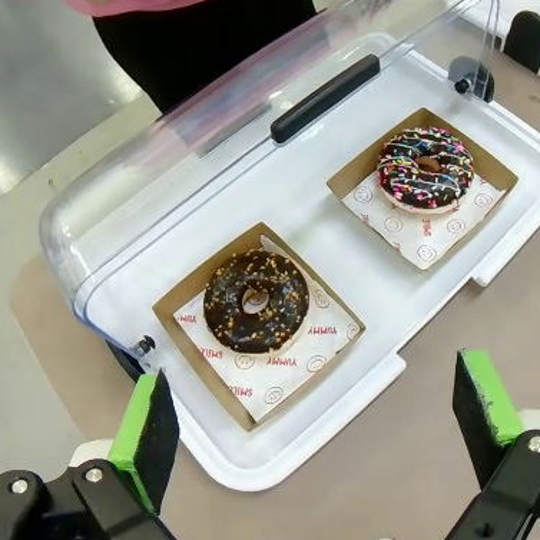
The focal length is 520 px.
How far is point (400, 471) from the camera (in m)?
0.39
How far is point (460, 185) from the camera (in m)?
0.47
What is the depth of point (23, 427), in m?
1.27
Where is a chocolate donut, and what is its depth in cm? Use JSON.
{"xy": [265, 272], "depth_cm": 44.1}
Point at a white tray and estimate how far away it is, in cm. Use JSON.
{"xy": [275, 186], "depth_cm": 52.8}
